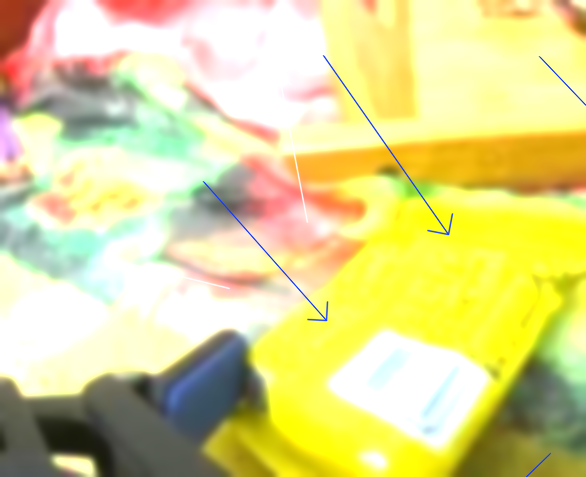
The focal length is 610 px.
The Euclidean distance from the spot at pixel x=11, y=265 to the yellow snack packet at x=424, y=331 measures 16.4 cm.
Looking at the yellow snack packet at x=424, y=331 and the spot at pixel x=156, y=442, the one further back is the yellow snack packet at x=424, y=331.
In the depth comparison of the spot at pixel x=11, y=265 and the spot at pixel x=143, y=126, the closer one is the spot at pixel x=11, y=265.
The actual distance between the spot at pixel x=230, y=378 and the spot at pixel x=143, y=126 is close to 15.9 cm.
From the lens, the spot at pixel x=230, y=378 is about 13.2 cm away.
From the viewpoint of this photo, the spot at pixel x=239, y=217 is 20.3 cm away.
